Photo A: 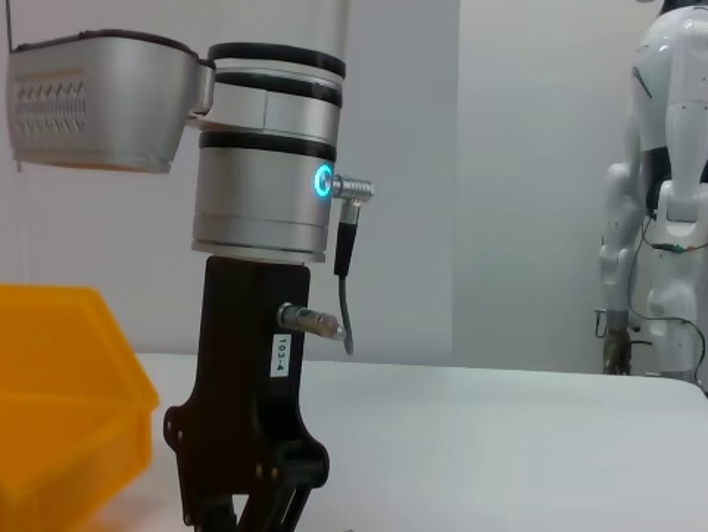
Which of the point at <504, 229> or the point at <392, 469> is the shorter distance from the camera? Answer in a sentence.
Depth-wise, of the point at <504, 229> and the point at <392, 469>, the nearer is the point at <392, 469>.
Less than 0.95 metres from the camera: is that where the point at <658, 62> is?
Nope
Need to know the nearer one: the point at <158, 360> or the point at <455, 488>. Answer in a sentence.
From the camera's viewpoint, the closer of the point at <158, 360> and the point at <455, 488> is the point at <455, 488>.
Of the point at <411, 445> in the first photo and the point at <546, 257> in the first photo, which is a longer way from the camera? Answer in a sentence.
Of the point at <411, 445> in the first photo and the point at <546, 257> in the first photo, the more remote from the camera is the point at <546, 257> in the first photo.
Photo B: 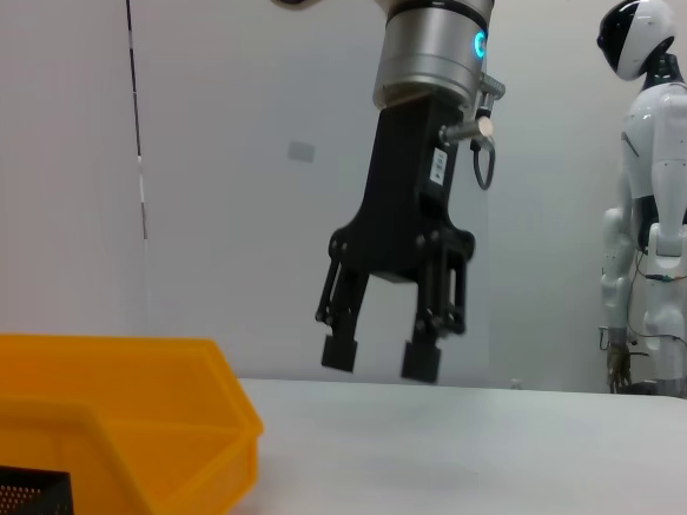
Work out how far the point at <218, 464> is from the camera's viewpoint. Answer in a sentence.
The range from the camera to the point at <218, 464> is 0.421 metres.
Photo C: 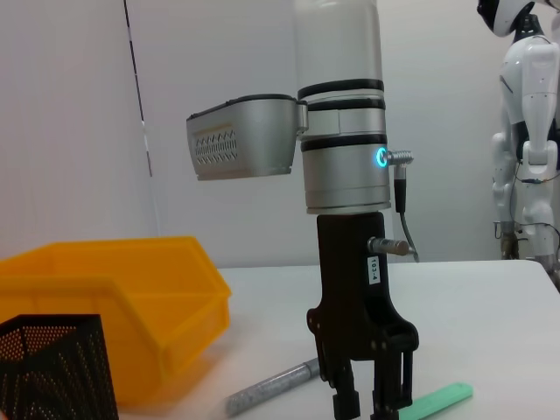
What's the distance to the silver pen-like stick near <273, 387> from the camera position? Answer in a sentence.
In this image, the depth of the silver pen-like stick near <273, 387> is roughly 0.439 metres.
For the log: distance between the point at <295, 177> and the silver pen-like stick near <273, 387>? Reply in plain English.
Straight-line distance, the point at <295, 177> to the silver pen-like stick near <273, 387>: 0.443 metres.
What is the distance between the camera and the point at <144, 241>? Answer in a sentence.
In this image, the depth of the point at <144, 241> is roughly 0.553 metres.
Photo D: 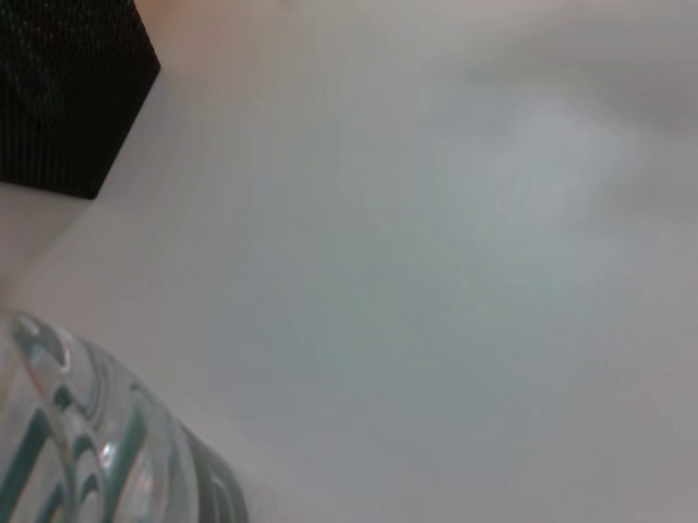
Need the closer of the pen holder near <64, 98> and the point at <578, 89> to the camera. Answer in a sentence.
Of the pen holder near <64, 98> and the point at <578, 89>, the lower depth value goes to the pen holder near <64, 98>.
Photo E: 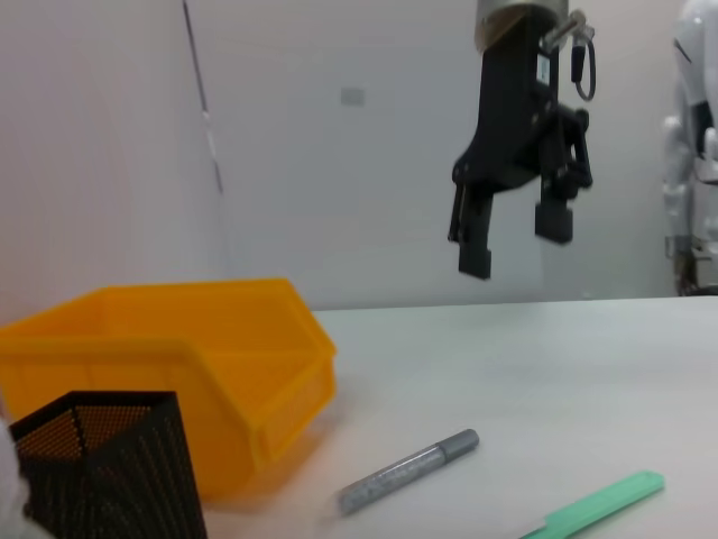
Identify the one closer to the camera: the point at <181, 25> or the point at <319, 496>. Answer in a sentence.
The point at <181, 25> and the point at <319, 496> differ in depth, and the closer of them is the point at <319, 496>.
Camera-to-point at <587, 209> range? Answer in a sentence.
The point at <587, 209> lies at roughly 2.360 metres from the camera.
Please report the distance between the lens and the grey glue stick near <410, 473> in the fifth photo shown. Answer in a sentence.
In camera coordinates, the grey glue stick near <410, 473> in the fifth photo shown has a depth of 0.438 metres.
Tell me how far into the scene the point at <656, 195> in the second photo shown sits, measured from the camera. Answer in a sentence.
The distance from the camera to the point at <656, 195> in the second photo shown is 1.715 metres.
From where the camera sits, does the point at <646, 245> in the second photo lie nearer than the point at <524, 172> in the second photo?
Yep
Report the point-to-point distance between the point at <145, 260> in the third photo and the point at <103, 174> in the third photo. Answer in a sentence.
In the real scene, the point at <145, 260> in the third photo and the point at <103, 174> in the third photo are separated by 0.275 metres, point to point.
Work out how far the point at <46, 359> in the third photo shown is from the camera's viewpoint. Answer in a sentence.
The depth of the point at <46, 359> in the third photo shown is 0.311 metres.
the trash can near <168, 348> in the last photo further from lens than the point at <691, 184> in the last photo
Nope
